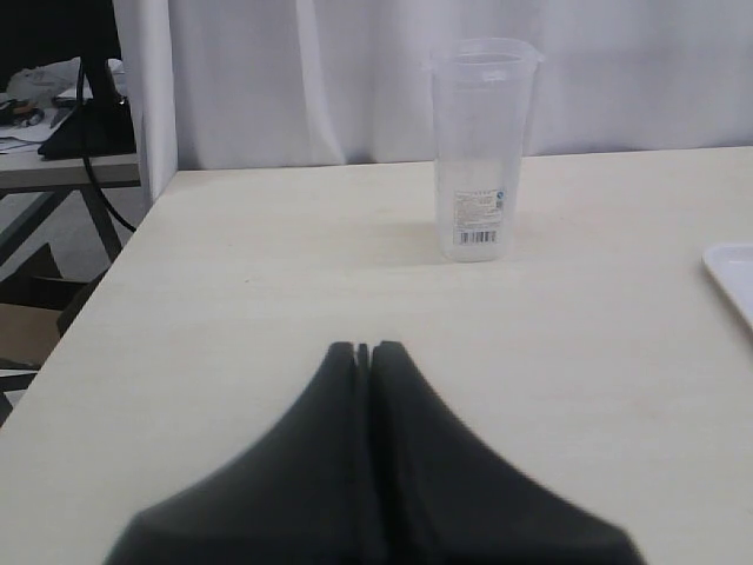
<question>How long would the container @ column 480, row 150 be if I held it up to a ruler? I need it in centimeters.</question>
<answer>18</answer>
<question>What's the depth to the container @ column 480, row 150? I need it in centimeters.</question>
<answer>44</answer>
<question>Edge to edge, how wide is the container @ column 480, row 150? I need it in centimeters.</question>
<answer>7</answer>
